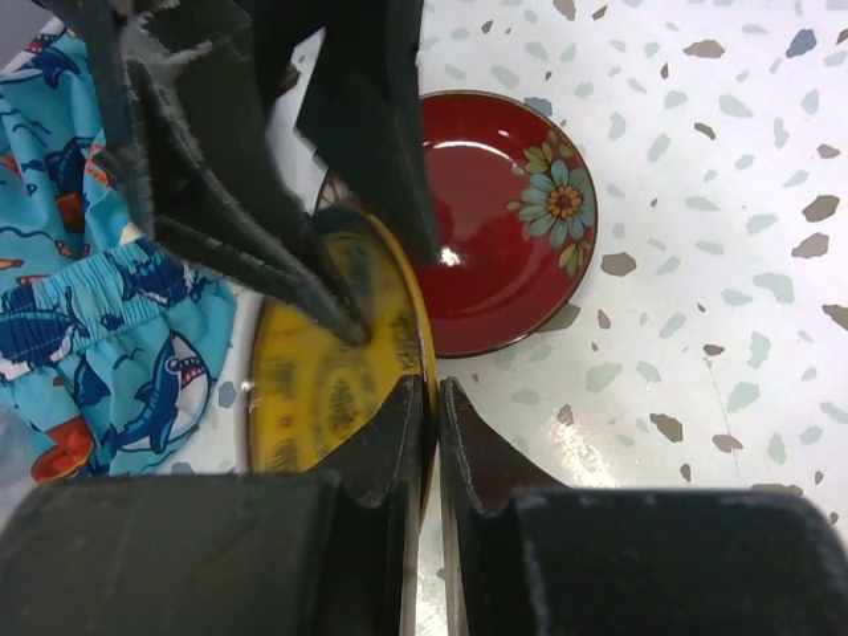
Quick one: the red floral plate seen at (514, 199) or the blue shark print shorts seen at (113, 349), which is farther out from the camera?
the red floral plate
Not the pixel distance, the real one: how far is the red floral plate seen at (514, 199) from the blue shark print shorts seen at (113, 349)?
9.0 in
